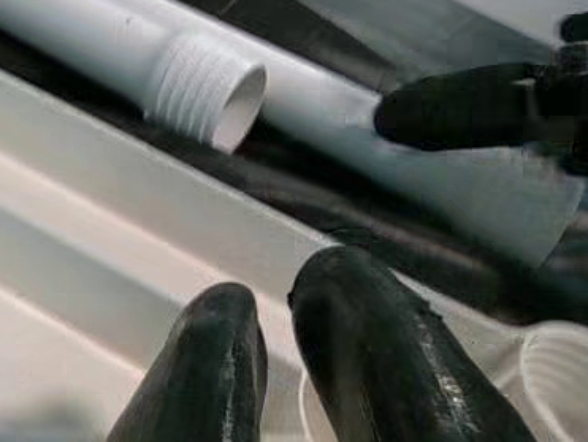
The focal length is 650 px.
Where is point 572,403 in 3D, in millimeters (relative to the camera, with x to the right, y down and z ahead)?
(80, 53, 197)

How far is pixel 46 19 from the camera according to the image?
0.244 meters

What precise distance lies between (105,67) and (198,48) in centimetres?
3.7

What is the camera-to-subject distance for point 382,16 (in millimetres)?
419

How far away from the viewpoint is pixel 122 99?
9.81 inches

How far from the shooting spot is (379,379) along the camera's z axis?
2.76 inches

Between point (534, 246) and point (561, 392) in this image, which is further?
point (534, 246)

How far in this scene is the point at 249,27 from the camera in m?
0.339

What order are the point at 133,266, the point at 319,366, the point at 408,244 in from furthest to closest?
the point at 408,244
the point at 133,266
the point at 319,366

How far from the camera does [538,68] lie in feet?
0.748

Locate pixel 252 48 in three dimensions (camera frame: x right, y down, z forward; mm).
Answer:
(-18, -72, 270)

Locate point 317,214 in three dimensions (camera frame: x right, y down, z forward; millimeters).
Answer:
(9, -2, 254)

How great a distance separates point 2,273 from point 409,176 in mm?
163

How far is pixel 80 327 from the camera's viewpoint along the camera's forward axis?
0.178 metres

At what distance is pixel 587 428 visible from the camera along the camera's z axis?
0.195 m

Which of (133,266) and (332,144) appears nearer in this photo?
(133,266)

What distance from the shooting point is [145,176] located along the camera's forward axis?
0.194m

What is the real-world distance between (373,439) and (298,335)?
0.099 feet

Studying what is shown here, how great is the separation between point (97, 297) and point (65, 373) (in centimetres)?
2.4

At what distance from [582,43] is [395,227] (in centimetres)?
9.3

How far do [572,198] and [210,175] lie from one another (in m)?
0.139

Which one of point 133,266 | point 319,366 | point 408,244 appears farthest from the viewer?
point 408,244
